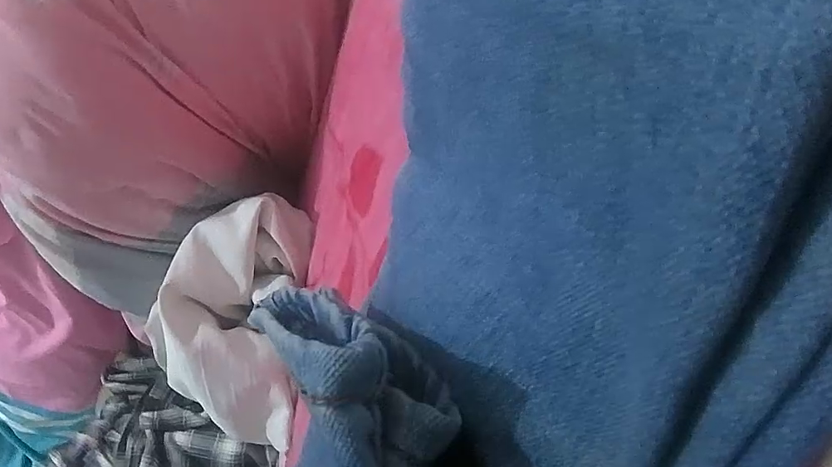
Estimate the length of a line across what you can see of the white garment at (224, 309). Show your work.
True span ≈ 18.4 cm
Edges: (213, 421), (236, 203)
Span in pixels = √((236 − 213)² + (421 − 203)²) = 219 px
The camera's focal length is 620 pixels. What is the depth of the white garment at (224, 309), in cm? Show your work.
Distance from the camera = focal length × true span ÷ span in pixels = 620 × 18.4 ÷ 219 = 52.1 cm
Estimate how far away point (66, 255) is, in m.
0.51
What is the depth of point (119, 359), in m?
0.65
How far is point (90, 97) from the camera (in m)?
0.41
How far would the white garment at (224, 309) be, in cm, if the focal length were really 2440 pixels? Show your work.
Distance from the camera = focal length × true span ÷ span in pixels = 2440 × 18.4 ÷ 219 = 205.0 cm
